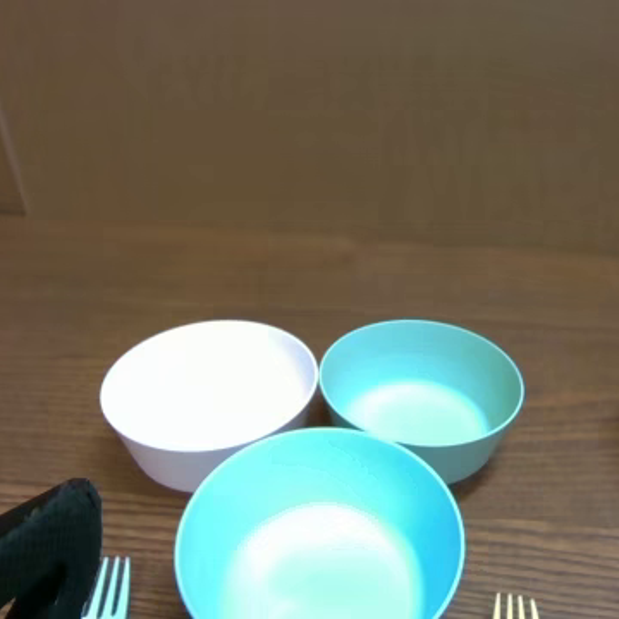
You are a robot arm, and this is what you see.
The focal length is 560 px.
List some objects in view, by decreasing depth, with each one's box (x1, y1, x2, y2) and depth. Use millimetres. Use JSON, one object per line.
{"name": "mint green bowl", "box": [320, 320, 524, 483], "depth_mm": 381}
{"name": "light blue bowl", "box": [175, 428, 464, 619], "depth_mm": 283}

